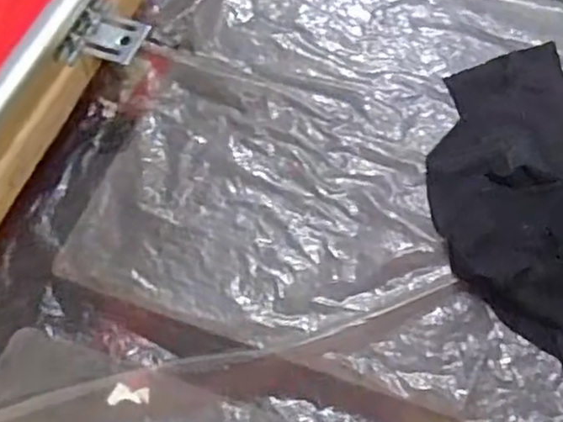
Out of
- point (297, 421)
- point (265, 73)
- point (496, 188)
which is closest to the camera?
point (297, 421)

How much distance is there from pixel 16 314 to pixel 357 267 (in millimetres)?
325

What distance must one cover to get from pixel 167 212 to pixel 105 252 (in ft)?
0.22

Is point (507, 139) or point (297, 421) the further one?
point (507, 139)

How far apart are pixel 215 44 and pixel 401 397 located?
0.42 metres

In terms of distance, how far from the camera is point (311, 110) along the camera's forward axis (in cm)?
68.2

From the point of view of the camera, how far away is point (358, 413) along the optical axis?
571mm

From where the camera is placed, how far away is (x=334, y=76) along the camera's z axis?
699mm

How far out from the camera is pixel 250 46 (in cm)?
72.2

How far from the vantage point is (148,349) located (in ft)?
2.01

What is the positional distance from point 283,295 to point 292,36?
0.30 metres

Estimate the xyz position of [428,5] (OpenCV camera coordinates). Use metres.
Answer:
(0.173, -0.242, 0.725)

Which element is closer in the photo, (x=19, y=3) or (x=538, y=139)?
(x=538, y=139)

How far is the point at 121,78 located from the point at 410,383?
1.464 ft

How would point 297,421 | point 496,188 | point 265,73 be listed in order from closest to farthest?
point 297,421
point 496,188
point 265,73

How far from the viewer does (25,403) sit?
1.946 feet

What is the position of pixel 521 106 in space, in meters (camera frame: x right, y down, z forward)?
(0.261, -0.114, 0.665)

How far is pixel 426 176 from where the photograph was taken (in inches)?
25.29

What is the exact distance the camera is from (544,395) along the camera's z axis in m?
0.56

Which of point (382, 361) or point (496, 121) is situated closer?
point (382, 361)

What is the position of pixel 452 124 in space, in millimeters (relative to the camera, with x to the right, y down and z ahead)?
(181, -92, 659)

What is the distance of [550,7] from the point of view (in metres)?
0.72

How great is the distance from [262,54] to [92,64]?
176 millimetres
